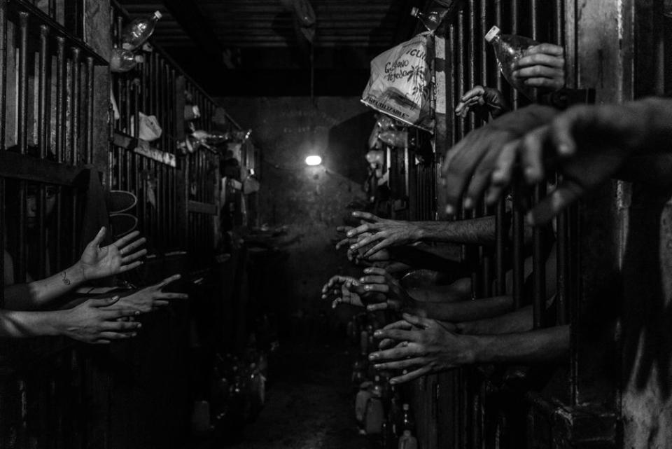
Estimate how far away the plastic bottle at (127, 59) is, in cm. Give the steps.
Edges: (110, 60), (144, 60)
Actual size: about 26.0 cm
Size in pixels = 144 - 110 = 34 px
Focal length: about 500 px
Depth = focal length * actual size / size in pixels = 500 * 26.0 / 34 = 382.4 cm
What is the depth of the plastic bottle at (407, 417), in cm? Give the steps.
Edges: (407, 403), (408, 430)
Actual size: about 26.1 cm
Size in pixels = sqrt((408 - 407)^2 + (430 - 403)^2) = 27 px
Depth = focal length * actual size / size in pixels = 500 * 26.1 / 27 = 483.3 cm
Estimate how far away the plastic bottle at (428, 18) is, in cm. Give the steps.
Edges: (410, 14), (441, 20)
Actual size: about 24.2 cm
Size in pixels = sqrt((441 - 410)^2 + (20 - 14)^2) = 32 px
Depth = focal length * actual size / size in pixels = 500 * 24.2 / 32 = 378.1 cm
